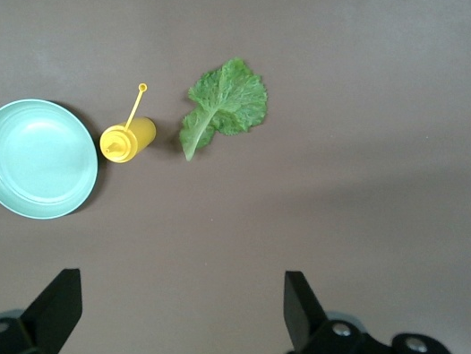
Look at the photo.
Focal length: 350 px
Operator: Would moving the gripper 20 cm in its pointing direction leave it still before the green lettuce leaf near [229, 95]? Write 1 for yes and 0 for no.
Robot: 1
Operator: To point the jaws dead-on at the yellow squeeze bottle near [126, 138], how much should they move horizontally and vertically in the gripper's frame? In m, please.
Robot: left: 0.087 m / up: 0.047 m
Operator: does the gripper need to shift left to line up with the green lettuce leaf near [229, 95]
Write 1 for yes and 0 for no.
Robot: 0
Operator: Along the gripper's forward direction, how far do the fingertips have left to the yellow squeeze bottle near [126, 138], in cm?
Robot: approximately 26.7 cm
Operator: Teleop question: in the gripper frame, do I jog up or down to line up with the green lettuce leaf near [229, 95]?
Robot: up
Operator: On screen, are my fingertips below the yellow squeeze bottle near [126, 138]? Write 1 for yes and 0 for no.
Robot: 1
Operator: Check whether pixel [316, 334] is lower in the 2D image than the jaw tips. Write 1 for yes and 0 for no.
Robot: 1
